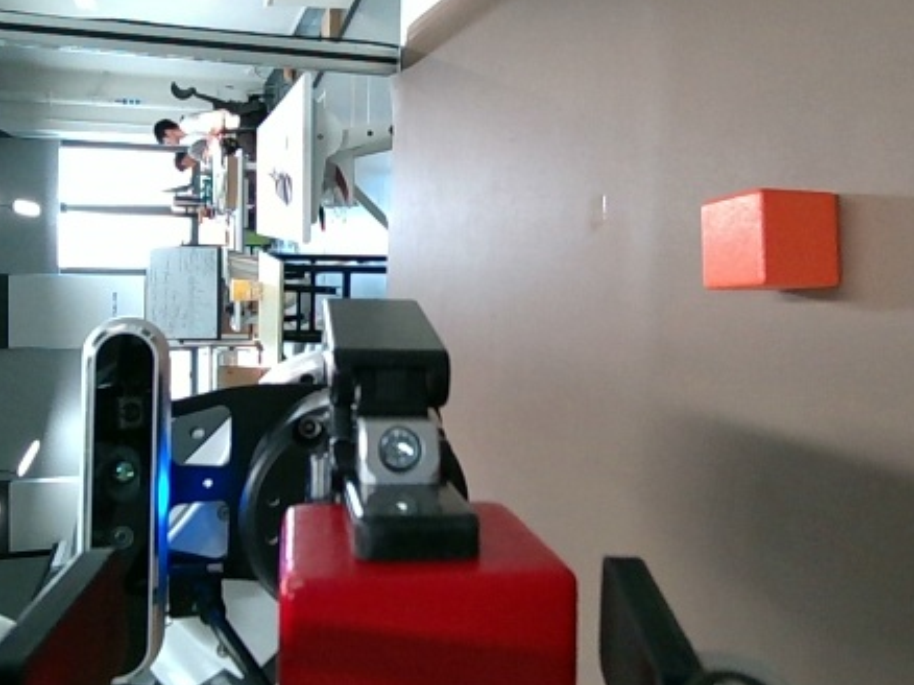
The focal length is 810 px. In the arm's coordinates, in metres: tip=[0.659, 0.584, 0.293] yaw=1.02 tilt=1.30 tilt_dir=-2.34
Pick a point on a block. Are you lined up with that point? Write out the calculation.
Block: at (428, 652)
Spot straight below the gripper: (369, 575)
Offset right in the picture ≈ 0.013 m
Offset up in the picture ≈ -0.012 m
Picture right, in the arm's axes = (cos(yaw), sin(yaw)) = (cos(1.02), sin(1.02)) = (0.523, 0.852)
Picture up, in the arm's axes = (-sin(yaw), cos(yaw)) = (-0.852, 0.523)
Move = offset right × picture right + offset up × picture up = 0.013 × (0.523, 0.852) + (-0.012) × (-0.852, 0.523) = (0.017, 0.005) m
New position = tip + move = (0.659, 0.584) + (0.017, 0.005) = (0.676, 0.589) m
Length of the move = √(0.017² + 0.005²) = 0.018 m
Lined up (within 0.02 m)? 0.018 < 0.02, so yes
